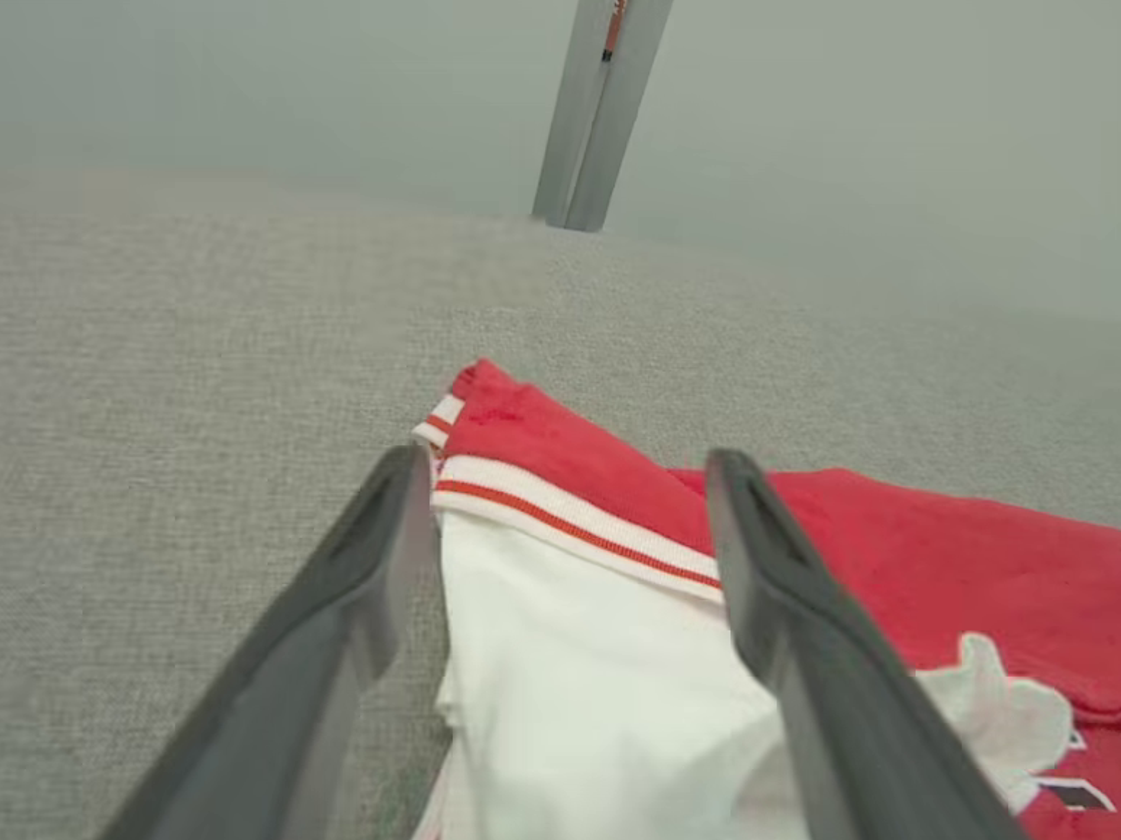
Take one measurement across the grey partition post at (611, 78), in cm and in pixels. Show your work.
Physical size ≈ 7.7 cm
Opposite edges: (565, 65), (646, 88)
Apparent size = sqrt((646 - 565)^2 + (88 - 65)^2) = 84 px
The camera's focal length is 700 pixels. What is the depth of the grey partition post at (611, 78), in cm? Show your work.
Depth = focal length * physical size / apparent size = 700 * 7.7 / 84 = 64.2 cm
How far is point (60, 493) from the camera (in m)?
0.185
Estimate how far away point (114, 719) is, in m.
0.148
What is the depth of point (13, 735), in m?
0.141
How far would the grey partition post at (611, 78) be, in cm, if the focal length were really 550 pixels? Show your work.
Depth = focal length * physical size / apparent size = 550 * 7.7 / 84 = 50.4 cm
